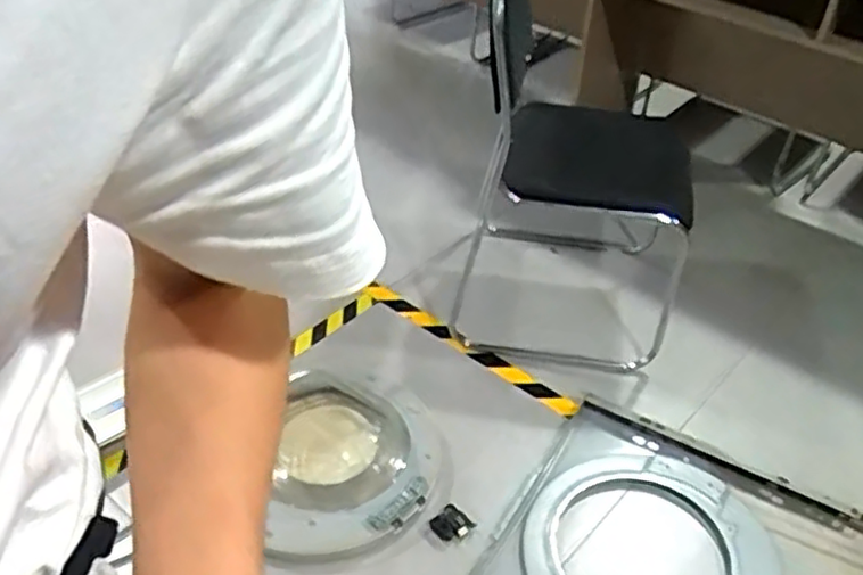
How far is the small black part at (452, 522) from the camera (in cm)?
137.0
